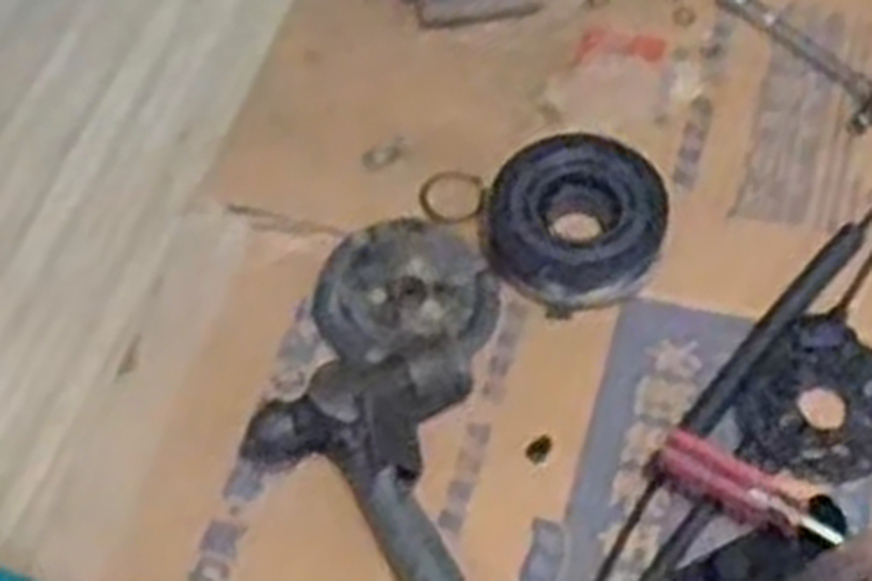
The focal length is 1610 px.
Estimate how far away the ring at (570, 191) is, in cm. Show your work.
Opposite edges: (482, 220), (668, 220)
Real size ≈ 11.0 cm
Size in the image = 668 − 482 = 186 px
Distance = focal length × real size ÷ size in the image = 1610 × 11.0 ÷ 186 = 95.2 cm
